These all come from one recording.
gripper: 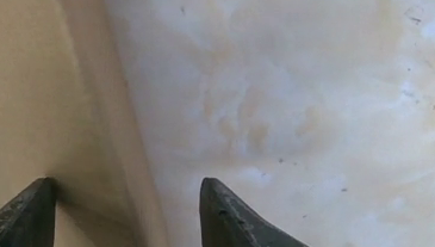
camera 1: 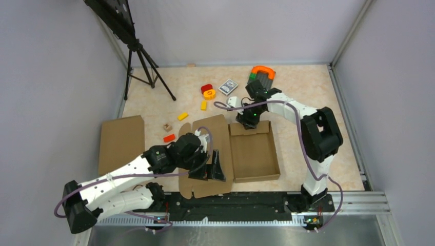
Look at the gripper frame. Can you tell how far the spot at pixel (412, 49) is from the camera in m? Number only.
0.189
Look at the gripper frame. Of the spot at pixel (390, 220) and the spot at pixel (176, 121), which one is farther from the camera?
spot at pixel (390, 220)
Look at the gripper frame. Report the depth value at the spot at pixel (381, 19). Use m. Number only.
0.183
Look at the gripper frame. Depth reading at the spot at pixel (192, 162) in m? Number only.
0.191
